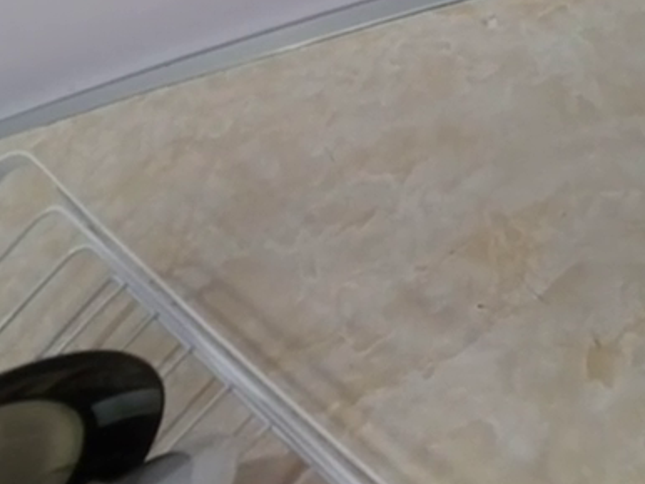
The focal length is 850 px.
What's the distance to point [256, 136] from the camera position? 0.492 meters.
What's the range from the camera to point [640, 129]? 0.403 meters.
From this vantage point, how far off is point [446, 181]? 0.429 meters.
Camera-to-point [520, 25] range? 0.463 meters.
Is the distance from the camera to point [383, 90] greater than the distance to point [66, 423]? Yep.
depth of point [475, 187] 0.420 meters.
